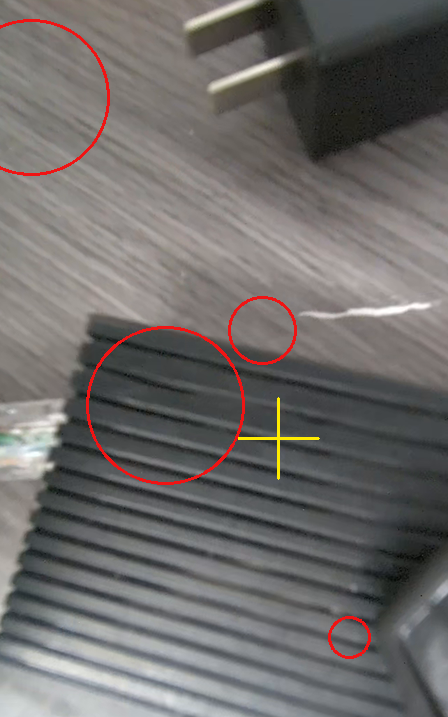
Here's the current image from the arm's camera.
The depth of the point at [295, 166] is 11cm.
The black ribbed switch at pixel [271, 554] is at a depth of 6cm.
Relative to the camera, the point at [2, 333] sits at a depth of 10cm.
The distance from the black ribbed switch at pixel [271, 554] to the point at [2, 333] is 8cm.
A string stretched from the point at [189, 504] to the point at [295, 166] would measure 8cm.
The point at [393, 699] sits 6cm from the camera.
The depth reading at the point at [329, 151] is 11cm.
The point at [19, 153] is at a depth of 12cm.
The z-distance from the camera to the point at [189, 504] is 6cm.
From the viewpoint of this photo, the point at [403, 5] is 9cm away.
